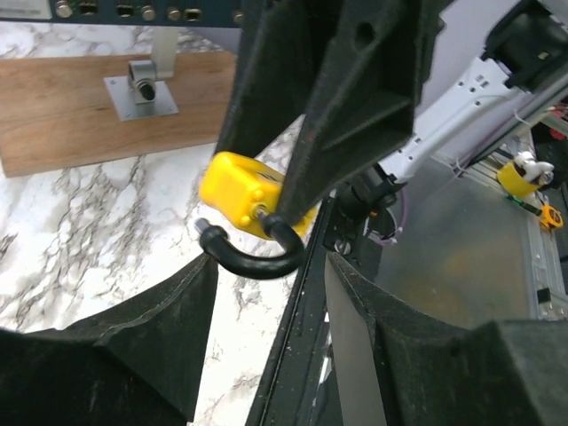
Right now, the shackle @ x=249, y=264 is 0.038 m from the gripper tips.
